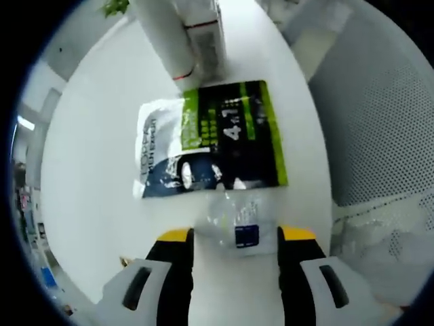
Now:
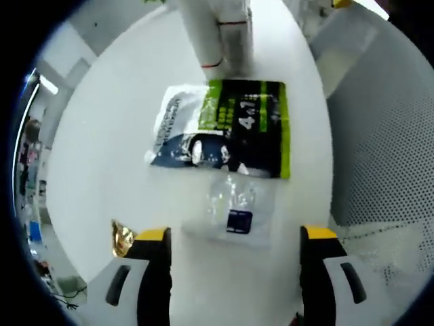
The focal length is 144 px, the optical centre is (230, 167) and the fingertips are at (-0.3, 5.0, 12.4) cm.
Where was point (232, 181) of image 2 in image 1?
[231, 198]
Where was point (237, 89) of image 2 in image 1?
[216, 96]
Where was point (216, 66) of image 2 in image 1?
[189, 75]
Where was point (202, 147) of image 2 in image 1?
[191, 169]
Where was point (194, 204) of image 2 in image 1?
[197, 227]
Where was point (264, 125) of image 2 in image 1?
[252, 131]
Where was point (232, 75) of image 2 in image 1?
[208, 80]
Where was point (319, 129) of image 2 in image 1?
[308, 122]
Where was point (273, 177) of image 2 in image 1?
[271, 186]
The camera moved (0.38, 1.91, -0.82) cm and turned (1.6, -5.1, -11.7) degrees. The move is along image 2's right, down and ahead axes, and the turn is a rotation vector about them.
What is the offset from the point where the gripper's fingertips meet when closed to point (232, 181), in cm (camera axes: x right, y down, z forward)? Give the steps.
In image 1: (231, 198)
Lens distortion: small
With the camera's turn undone = (231, 198) rotated by (-1.6, 5.1, 11.7) degrees = (237, 203)
Parallax in y = 203 - 181 = 22 px
Pixels from centre = 203 - 167 = 36 px
Depth = (focal length · move down - pixels from centre · move ahead) / parallax = (144 · 1.91 - 36 · (-0.82)) / 22 = (275.04 - (-29.52)) / 22 = 304.56 / 22 = 13.8 cm
Right of the camera = (x - centre x) · depth / focal length = (232 - 230) · 13.8 / 144 = 0.2 cm
Down from the camera = (y - centre y) · depth / focal length = (181 - 167) · 13.8 / 144 = 1.3 cm
From the fingertips = (right, down, depth) - fingertips = (0.2, 1.3, 13.8) - (-0.3, 5.0, 12.4) = (0.5, -3.7, 1.4) cm
Between the fingers? no
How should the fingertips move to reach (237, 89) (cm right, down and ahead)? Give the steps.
In image 1: (216, 96)
Lens distortion: too large to triangulate
Estimated depth ≈ 15.3 cm
Right of the camera ≈ 0.8 cm
Down from the camera ≈ -9.2 cm
From the fingertips = (right, down, depth) - fingertips = (0.8, -9.2, 15.3) - (-0.3, 5.0, 12.4) = (1.1, -14.2, 2.9) cm
Between the fingers? no
